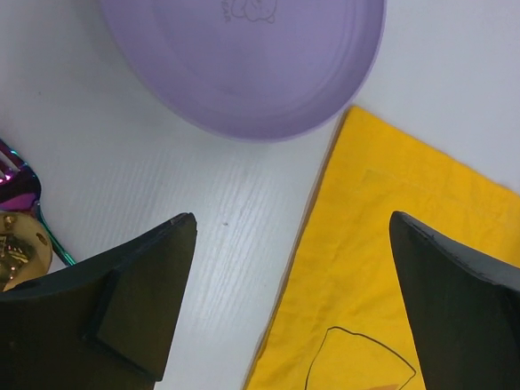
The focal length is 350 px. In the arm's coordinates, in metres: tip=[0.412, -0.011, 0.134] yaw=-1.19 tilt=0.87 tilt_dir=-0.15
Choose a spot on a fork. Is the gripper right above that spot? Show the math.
Fork: at (20, 187)
Where the gripper would land: (210, 184)
Gap right in the picture ≈ -0.109 m
Gap up in the picture ≈ 0.008 m
Picture right, in the arm's axes = (cos(yaw), sin(yaw)) = (cos(-1.19), sin(-1.19)) = (0.372, -0.928)
Picture up, in the arm's axes = (-sin(yaw), cos(yaw)) = (0.928, 0.372)
Move = gap right * picture right + gap up * picture up = -0.109 * (0.372, -0.928) + 0.008 * (0.928, 0.372) = (-0.033, 0.104) m
New position = tip + move = (0.412, -0.011) + (-0.033, 0.104) = (0.379, 0.093) m
Length of the move = sqrt((-0.033)^2 + 0.104^2) = 0.109 m
Lined up (within 0.02 m)? 0.109 >= 0.02, so no
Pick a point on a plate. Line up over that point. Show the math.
Plate: at (255, 50)
Where the gripper would land: (210, 184)
Gap right in the picture ≈ 0.034 m
Gap up in the picture ≈ 0.094 m
Picture right, in the arm's axes = (cos(yaw), sin(yaw)) = (cos(-1.19), sin(-1.19)) = (0.372, -0.928)
Picture up, in the arm's axes = (-sin(yaw), cos(yaw)) = (0.928, 0.372)
Move = gap right * picture right + gap up * picture up = 0.034 * (0.372, -0.928) + 0.094 * (0.928, 0.372) = (0.100, 0.003) m
New position = tip + move = (0.412, -0.011) + (0.100, 0.003) = (0.512, -0.008) m
Length of the move = sqrt(0.100^2 + 0.003^2) = 0.100 m
Lined up before the move (within 0.02 m)? 0.100 >= 0.02, so no
